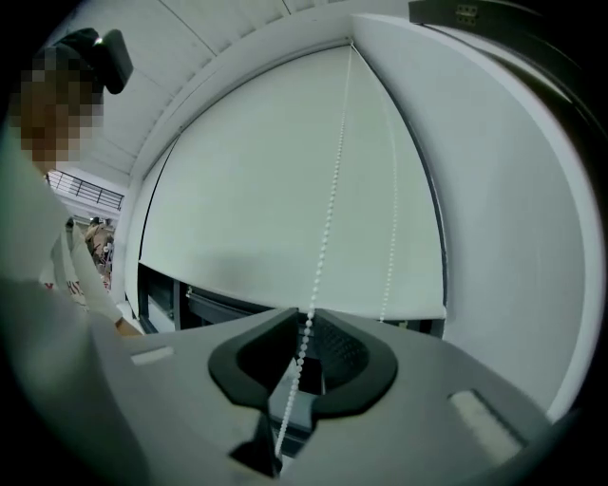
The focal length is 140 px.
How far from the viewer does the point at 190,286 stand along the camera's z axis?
529 millimetres

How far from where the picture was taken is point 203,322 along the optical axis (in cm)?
56.0

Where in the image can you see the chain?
[332,189]

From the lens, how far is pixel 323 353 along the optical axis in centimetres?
8.2

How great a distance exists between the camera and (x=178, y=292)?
50.7 centimetres

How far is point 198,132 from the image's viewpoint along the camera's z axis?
760mm

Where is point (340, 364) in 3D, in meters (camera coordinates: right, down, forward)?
(0.018, 0.070, 0.065)

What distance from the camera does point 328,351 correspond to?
77 mm

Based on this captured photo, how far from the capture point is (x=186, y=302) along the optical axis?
1.710ft

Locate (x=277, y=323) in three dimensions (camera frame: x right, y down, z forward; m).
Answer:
(-0.017, 0.048, 0.075)

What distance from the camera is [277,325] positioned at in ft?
0.244
